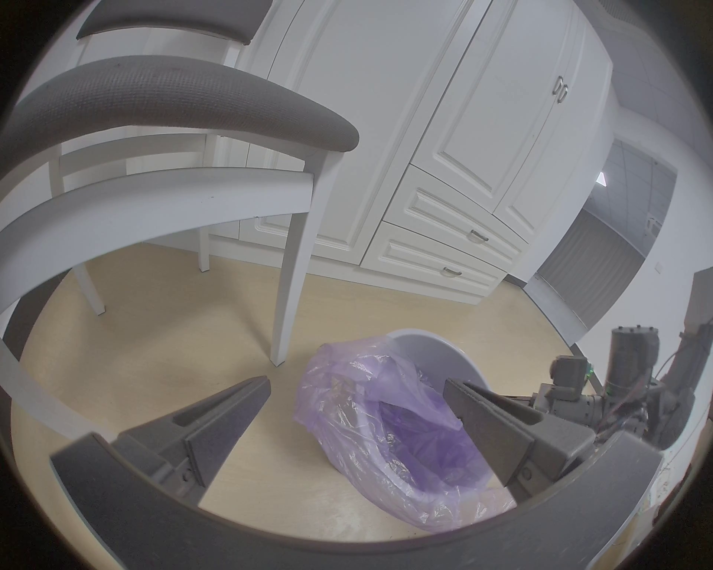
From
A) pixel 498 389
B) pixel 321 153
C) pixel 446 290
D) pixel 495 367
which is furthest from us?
pixel 446 290

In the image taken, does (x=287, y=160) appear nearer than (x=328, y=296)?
Yes

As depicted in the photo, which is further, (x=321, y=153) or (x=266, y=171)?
(x=321, y=153)

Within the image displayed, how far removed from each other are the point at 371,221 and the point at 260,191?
469 millimetres

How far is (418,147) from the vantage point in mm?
427

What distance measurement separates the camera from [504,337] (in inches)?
34.35

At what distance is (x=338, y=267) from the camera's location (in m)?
0.669

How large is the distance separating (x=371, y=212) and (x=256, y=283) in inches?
15.90

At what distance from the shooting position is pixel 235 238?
1.678 ft

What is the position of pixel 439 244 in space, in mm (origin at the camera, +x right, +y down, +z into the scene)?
(304, -150, 657)

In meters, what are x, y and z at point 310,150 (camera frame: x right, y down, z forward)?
(-0.042, -0.127, 0.155)

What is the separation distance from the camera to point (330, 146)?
127 millimetres

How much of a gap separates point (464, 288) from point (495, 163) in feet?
1.862

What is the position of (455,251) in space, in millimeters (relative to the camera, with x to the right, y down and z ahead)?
(388, -135, 688)

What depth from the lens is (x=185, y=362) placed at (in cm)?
29.8

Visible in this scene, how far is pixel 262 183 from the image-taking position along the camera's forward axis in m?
0.123

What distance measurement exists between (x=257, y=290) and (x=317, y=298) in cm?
18.2

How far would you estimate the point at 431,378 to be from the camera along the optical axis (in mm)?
314

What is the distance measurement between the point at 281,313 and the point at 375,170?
423 millimetres

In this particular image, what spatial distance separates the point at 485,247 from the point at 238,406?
2.931 feet

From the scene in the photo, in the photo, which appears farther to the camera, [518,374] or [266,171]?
[518,374]

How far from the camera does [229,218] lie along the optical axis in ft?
0.393

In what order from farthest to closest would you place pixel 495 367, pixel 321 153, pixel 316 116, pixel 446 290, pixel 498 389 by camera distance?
1. pixel 446 290
2. pixel 495 367
3. pixel 498 389
4. pixel 321 153
5. pixel 316 116
